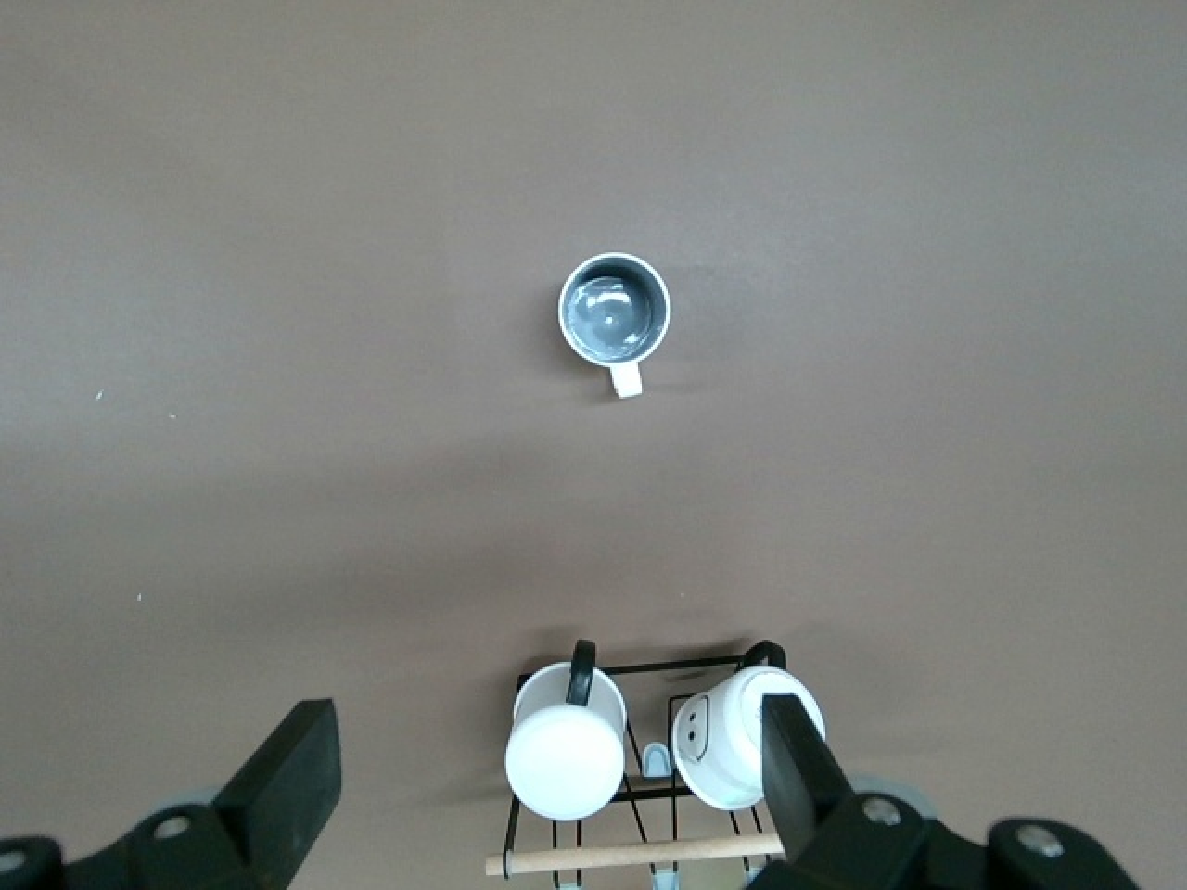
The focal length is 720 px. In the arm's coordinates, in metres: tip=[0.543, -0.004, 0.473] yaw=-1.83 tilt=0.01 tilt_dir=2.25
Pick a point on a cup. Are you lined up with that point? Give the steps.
Cup: pixel (566, 761)
Where the gripper would land: (583, 449)
Gap right in the picture ≈ -0.013 m
Gap up in the picture ≈ -0.200 m
Picture right, in the arm's axes = (cos(yaw), sin(yaw)) = (cos(-1.83), sin(-1.83)) = (-0.256, -0.967)
Picture up, in the arm's axes = (-sin(yaw), cos(yaw)) = (0.967, -0.256)
Move = gap right × picture right + gap up × picture up = -0.013 × (-0.256, -0.967) + (-0.200) × (0.967, -0.256) = (-0.190, 0.064) m
Target = tip + move = (0.543, -0.004) + (-0.190, 0.064) = (0.353, 0.060) m
Distance to move = √((-0.190)² + 0.064²) = 0.200 m
Lined up (within 0.02 m)? 0.200 ≥ 0.02, so no
